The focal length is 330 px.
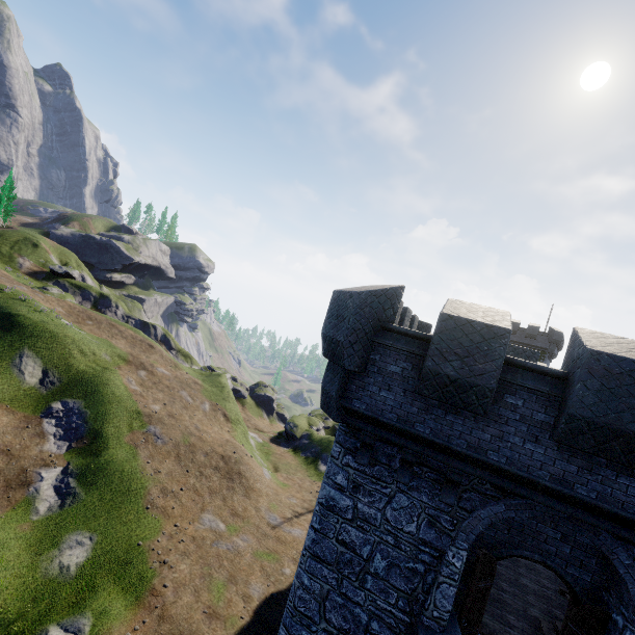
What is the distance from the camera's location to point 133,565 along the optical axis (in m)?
18.8

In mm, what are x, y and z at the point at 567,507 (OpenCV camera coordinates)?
(4723, 3598, 6178)

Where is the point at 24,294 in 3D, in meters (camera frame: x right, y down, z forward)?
(-33.46, -2.52, 38.33)

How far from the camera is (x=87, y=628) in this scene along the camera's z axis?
15.2 m

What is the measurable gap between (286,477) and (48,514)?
20.3m

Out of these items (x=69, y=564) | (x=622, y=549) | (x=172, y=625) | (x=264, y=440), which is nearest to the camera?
(x=622, y=549)

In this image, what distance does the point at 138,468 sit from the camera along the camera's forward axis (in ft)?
82.9

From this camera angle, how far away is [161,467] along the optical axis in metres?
26.4

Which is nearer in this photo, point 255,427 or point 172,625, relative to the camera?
point 172,625

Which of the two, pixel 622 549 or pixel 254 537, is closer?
pixel 622 549

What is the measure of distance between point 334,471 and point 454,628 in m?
4.05

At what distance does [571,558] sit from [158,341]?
57737 mm

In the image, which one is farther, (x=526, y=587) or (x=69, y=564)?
(x=69, y=564)

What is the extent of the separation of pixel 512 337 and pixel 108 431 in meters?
51.0

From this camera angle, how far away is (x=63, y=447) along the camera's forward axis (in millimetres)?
25615

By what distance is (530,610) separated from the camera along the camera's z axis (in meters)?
9.83

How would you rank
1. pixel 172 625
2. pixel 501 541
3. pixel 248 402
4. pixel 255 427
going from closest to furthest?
pixel 501 541 → pixel 172 625 → pixel 255 427 → pixel 248 402

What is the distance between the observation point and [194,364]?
5789 cm

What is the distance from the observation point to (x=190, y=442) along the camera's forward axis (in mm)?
30310

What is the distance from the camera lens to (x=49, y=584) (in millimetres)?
17264

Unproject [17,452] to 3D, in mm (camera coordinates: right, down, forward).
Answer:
(-21402, 9693, 23776)

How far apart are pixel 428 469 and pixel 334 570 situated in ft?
11.5

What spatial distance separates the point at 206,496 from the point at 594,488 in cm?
2643
